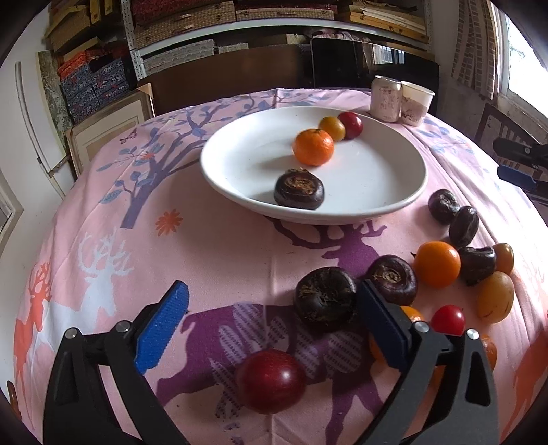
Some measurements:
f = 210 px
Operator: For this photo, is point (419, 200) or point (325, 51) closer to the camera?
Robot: point (419, 200)
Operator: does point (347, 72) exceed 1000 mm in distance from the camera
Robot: yes
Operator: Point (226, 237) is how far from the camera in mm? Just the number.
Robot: 178
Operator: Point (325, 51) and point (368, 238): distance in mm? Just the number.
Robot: 2627
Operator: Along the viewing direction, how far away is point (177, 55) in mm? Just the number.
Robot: 761
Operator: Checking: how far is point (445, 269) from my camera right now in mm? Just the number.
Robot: 109
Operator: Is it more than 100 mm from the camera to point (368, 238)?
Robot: yes
